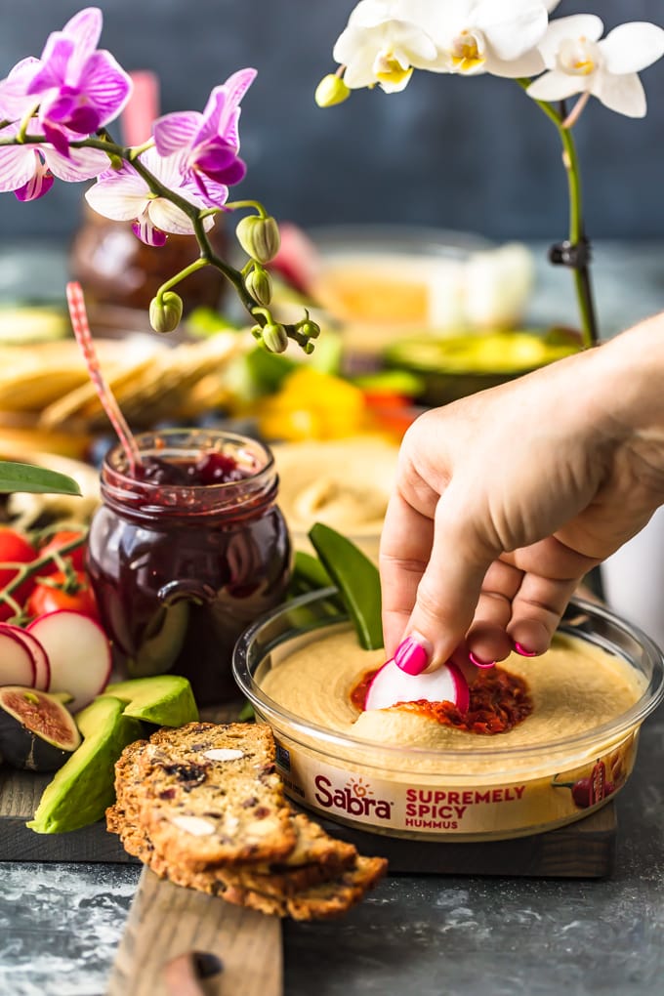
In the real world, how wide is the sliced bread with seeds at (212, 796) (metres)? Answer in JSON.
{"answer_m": 0.049}
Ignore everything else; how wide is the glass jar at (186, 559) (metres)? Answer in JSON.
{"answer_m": 0.062}
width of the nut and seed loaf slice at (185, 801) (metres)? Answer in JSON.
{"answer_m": 0.044}
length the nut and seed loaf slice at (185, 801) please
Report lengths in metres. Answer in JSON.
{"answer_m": 0.072}
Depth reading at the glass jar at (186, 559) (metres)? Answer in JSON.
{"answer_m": 0.578}
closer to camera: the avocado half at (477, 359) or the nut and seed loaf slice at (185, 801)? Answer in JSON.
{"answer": "nut and seed loaf slice"}
